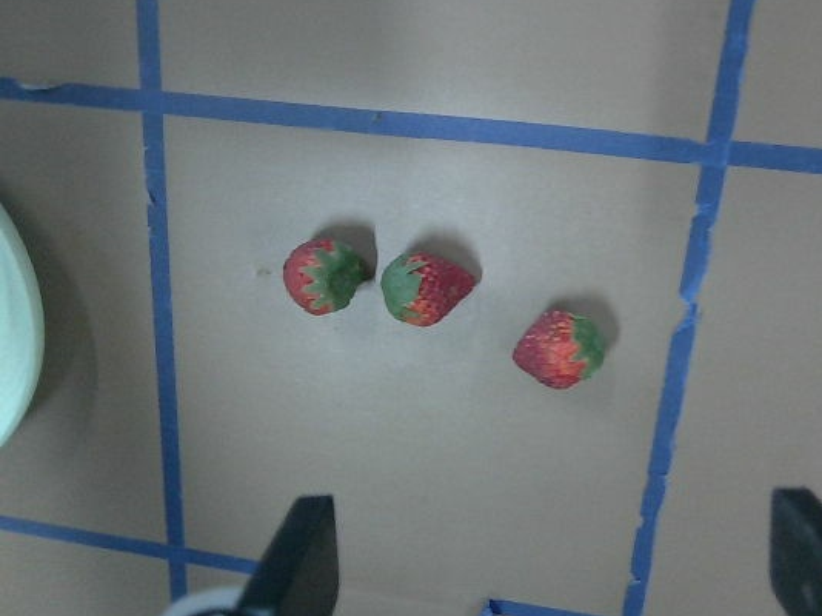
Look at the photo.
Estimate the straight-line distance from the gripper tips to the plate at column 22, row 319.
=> The plate at column 22, row 319 is 11.3 inches away.
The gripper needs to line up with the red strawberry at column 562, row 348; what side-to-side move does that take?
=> 0.5 inches to the right, roughly.
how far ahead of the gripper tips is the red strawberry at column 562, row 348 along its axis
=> Roughly 4.9 inches ahead of the tips.
